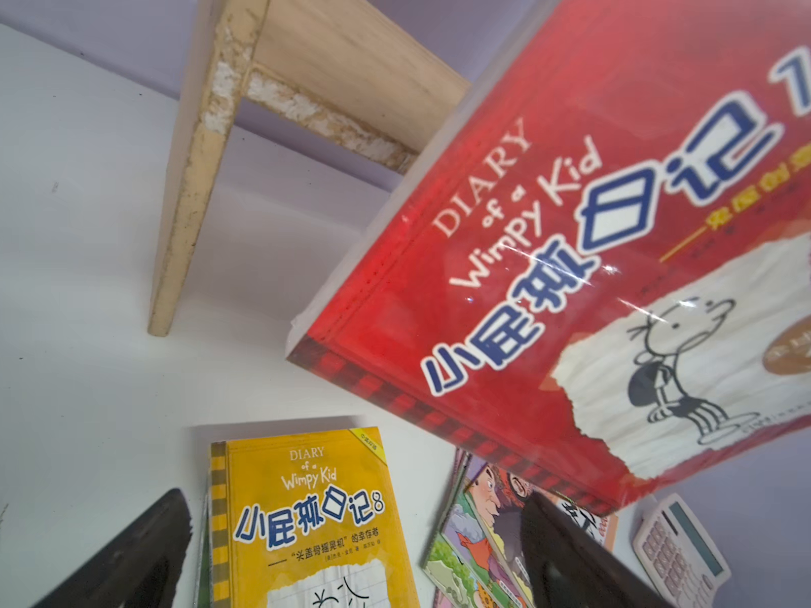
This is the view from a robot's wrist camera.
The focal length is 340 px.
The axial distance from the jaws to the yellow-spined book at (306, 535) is 85 mm.
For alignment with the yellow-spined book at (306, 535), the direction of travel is left.
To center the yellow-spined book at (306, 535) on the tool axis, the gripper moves 34 mm left and 151 mm down.
